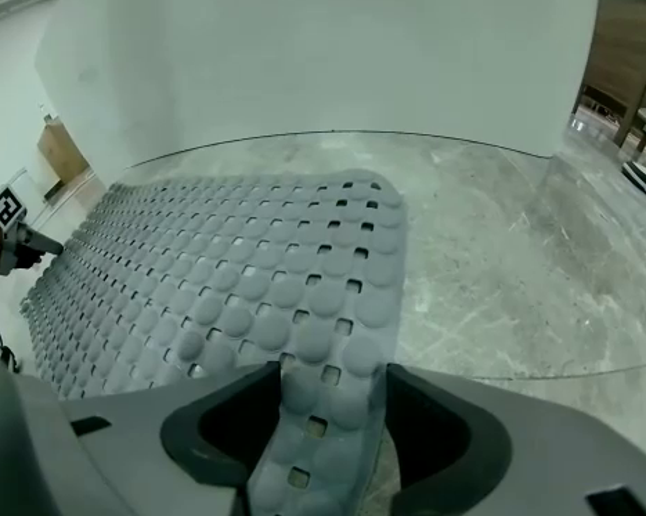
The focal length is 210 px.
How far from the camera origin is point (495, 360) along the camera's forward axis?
97 millimetres

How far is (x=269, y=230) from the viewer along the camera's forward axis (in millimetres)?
186

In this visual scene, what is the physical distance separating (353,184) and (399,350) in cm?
16.2

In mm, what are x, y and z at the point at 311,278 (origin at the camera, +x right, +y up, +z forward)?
(-8, -15, 148)

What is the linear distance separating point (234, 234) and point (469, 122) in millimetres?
357

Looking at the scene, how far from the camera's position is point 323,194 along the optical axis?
205 mm

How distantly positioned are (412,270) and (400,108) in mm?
264

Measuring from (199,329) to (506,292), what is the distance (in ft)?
0.742

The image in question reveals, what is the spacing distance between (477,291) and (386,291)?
0.068m

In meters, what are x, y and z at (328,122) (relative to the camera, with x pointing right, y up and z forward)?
(0.008, 0.221, 0.305)

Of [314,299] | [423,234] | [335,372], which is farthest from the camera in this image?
[423,234]

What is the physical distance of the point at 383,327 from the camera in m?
0.119

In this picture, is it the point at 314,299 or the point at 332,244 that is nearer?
the point at 314,299

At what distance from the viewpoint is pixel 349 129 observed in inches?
12.10

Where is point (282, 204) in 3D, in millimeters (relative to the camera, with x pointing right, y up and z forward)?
(-41, 55, 206)

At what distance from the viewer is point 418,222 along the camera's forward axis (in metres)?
0.172

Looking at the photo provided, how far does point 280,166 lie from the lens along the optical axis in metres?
0.265

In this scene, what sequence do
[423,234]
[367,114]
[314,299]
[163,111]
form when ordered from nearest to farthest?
[314,299], [423,234], [367,114], [163,111]

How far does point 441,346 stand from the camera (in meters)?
0.110

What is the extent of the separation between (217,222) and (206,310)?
10.2cm

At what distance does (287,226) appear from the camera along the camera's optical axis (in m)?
0.185

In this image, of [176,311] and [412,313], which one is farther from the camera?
[176,311]

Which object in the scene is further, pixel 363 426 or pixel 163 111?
pixel 163 111
